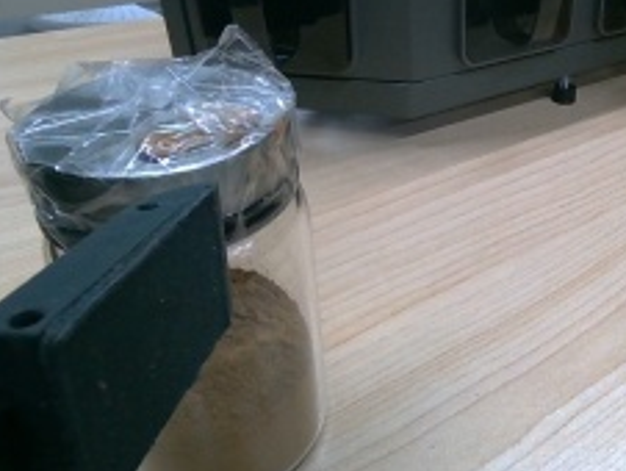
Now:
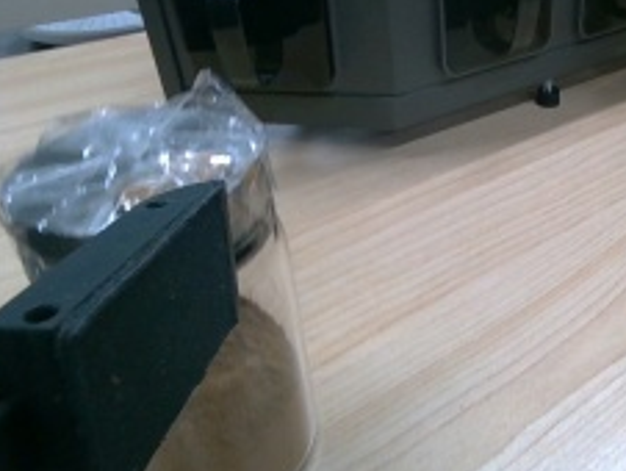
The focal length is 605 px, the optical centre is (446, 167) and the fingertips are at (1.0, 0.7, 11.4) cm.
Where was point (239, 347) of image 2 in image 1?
[251, 321]
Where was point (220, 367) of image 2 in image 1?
[230, 340]
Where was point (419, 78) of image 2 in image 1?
[437, 66]
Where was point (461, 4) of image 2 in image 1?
out of view
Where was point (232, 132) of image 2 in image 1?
[258, 88]
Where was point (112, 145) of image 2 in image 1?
[133, 94]
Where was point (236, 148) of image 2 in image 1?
[264, 103]
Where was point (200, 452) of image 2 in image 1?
[209, 425]
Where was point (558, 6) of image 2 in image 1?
[579, 1]
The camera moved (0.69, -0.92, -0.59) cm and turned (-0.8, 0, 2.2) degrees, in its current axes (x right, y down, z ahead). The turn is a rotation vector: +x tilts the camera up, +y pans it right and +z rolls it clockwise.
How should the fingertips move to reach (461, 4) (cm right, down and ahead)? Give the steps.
Match in image 1: out of view, so can't triangulate
Estimated depth ≈ 29.2 cm
Right of the camera = (x - centre x) · depth / focal length = (461 - 446) · 29.2 / 605 = 0.7 cm
Down from the camera = (y - centre y) · depth / focal length = (4 - 167) · 29.2 / 605 = -7.9 cm
From the fingertips = (right, down, depth) - fingertips = (0.7, -7.9, 29.2) - (1.0, 0.7, 11.4) = (-0.3, -8.6, 17.8) cm
Would the fingertips close on that exact spot? no
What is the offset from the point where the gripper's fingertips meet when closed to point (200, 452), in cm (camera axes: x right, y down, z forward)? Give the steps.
Match in image 1: (209, 425)
Lens distortion: small
Corrected for the turn = (209, 425) rotated by (0.8, 0, -2.2) degrees = (220, 424)
Disparity in y = 424 - 452 = -28 px
Pixels from centre = 424 - 167 = 257 px
Depth = (focal length · move down - pixels from centre · move ahead) / disparity = (605 · (-0.92) - 257 · (-0.59)) / (-28) = (-556.6 - (-151.63)) / (-28) = -404.97 / (-28) = 14.5 cm
Right of the camera = (x - centre x) · depth / focal length = (200 - 446) · 14.5 / 605 = -5.9 cm
Down from the camera = (y - centre y) · depth / focal length = (452 - 167) · 14.5 / 605 = 6.8 cm
From the fingertips = (right, down, depth) - fingertips = (-5.9, 6.8, 14.5) - (1.0, 0.7, 11.4) = (-6.9, 6.1, 3.1) cm
Would the fingertips close on that exact spot? no
